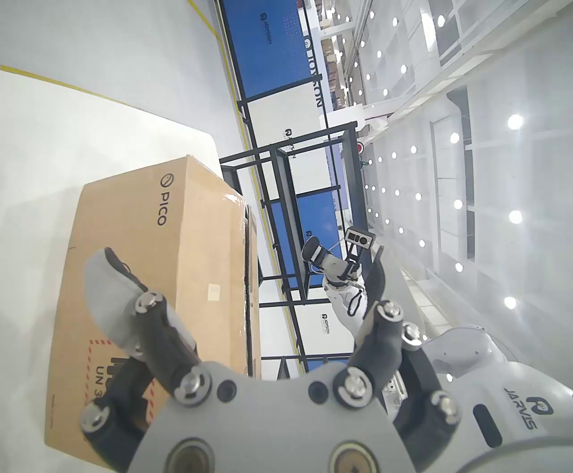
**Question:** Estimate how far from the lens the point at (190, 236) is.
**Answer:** 0.219 m

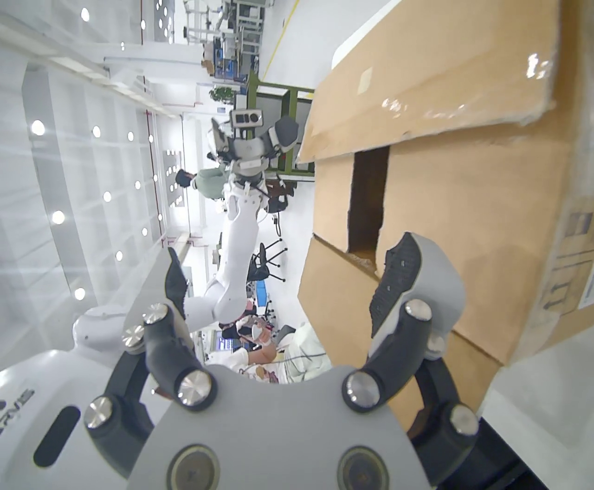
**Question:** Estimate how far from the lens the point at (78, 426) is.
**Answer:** 0.238 m

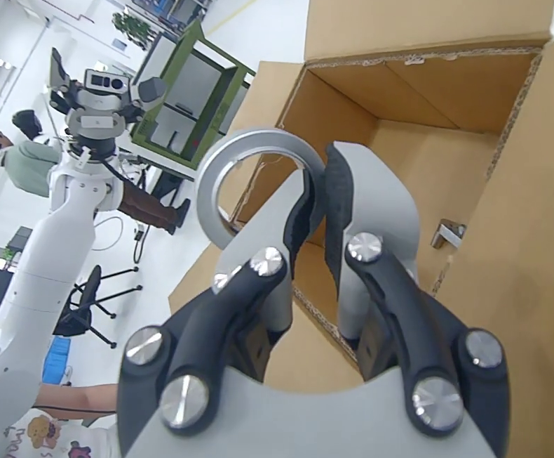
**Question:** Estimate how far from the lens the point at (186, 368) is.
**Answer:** 0.071 m

